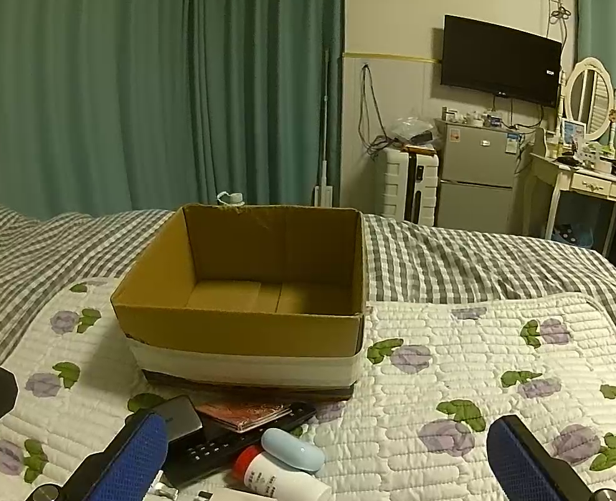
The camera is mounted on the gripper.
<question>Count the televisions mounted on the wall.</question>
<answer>One</answer>
<question>How far is the red booklet at column 245, row 414 located from the small fridge at column 476, row 176, in cm?</question>
<answer>182.5 cm.</answer>
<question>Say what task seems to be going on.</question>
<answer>Probably packing small items into a box</answer>
<question>distance the empty open cardboard box at column 241, row 333 and the pale blue oval case at column 292, row 448
In cm, please.</question>
<answer>10.0 cm.</answer>
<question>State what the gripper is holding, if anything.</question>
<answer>Nothing</answer>
